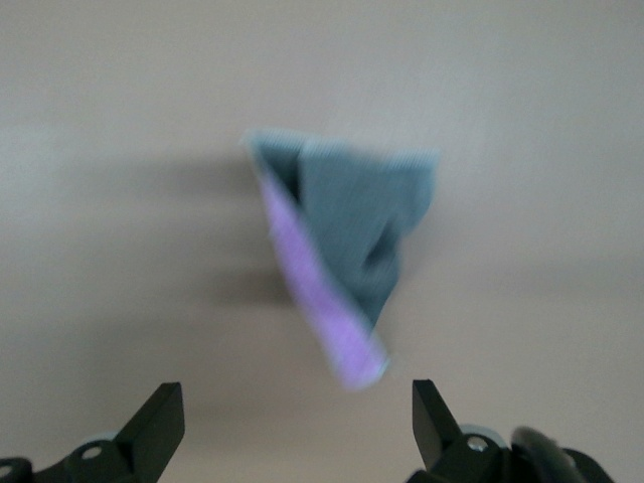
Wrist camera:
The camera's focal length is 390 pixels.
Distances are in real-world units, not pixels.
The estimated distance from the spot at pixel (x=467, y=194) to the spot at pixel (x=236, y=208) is 18.8 cm.
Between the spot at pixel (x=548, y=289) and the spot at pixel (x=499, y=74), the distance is 18.0 cm.
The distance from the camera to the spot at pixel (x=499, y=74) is 29.6 cm.
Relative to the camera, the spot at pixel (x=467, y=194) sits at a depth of 31.4 cm.
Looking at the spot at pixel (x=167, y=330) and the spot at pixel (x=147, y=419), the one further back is the spot at pixel (x=167, y=330).
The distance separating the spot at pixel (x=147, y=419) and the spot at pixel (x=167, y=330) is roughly 23.7 cm.
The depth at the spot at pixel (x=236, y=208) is 32.0 cm.
